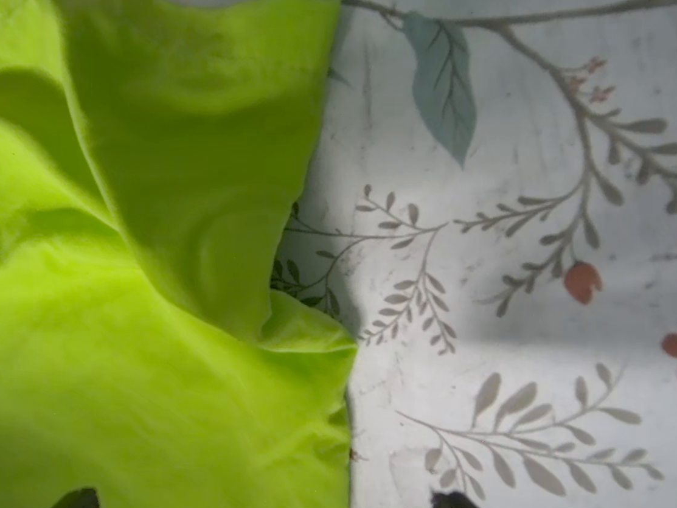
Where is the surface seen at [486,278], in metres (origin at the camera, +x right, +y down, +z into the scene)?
(0.041, 0.007, 0.127)

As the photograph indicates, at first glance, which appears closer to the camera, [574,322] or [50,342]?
[574,322]

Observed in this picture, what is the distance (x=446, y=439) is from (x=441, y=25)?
0.376 feet

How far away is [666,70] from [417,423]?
0.11 meters

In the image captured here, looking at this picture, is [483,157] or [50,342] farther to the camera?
[50,342]

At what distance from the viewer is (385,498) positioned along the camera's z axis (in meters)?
0.15

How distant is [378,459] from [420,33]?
125 millimetres

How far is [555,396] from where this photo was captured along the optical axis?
0.423 feet

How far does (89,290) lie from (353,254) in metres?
0.11

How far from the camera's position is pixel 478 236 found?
0.13 metres

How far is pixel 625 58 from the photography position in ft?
0.37

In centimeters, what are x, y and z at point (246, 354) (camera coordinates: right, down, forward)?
(-3.3, 3.3, 13.9)

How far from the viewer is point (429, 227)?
0.13 metres

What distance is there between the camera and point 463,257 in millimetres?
128

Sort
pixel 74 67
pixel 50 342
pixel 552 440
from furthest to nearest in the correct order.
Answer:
pixel 50 342
pixel 552 440
pixel 74 67

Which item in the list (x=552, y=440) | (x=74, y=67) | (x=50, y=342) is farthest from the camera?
(x=50, y=342)

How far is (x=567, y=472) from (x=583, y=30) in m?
0.11

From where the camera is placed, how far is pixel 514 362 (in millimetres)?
130

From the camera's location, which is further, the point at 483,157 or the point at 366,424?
the point at 366,424

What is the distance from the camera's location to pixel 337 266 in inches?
5.37

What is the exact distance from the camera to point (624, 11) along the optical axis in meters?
0.11

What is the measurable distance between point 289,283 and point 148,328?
0.06 m

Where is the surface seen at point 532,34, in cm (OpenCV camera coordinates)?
(4.7, -5.0, 11.5)
